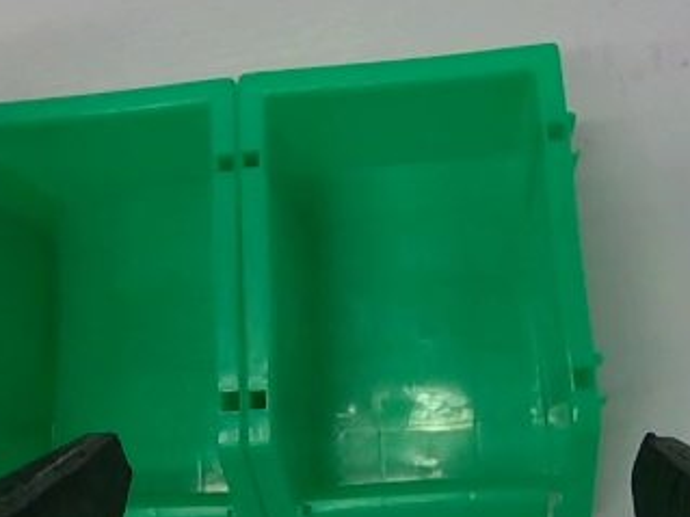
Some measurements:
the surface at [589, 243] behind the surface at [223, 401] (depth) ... 76 mm
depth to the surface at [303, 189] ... 379 mm
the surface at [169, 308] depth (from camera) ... 390 mm
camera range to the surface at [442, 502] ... 308 mm
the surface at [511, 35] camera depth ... 404 mm
